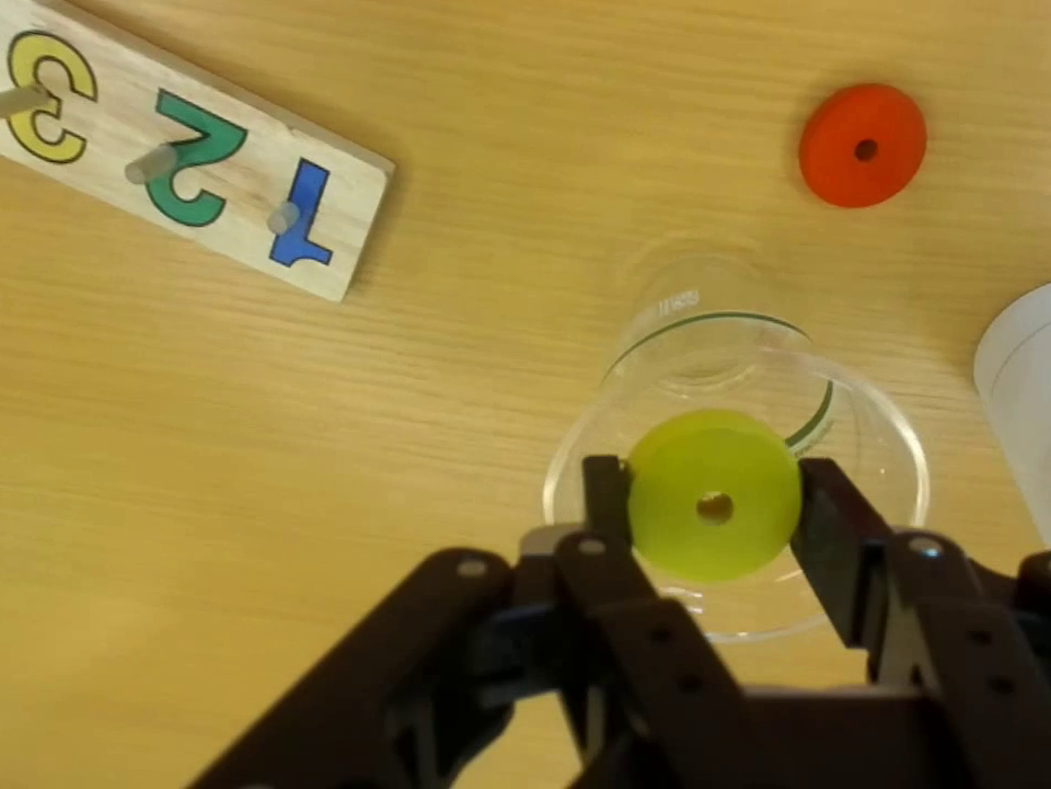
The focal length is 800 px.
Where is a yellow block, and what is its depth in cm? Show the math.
Location: (715, 455)
Edges: (713, 409), (716, 582)
Span in pixels = sqrt((716 - 713)**2 + (582 - 409)**2) = 173 px
Real span ~ 3.7 cm
Depth = focal length * real span / span in pixels = 800 * 3.7 / 173 = 17.1 cm
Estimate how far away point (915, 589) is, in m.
0.113
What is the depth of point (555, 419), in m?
0.322
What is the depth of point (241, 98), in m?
0.251
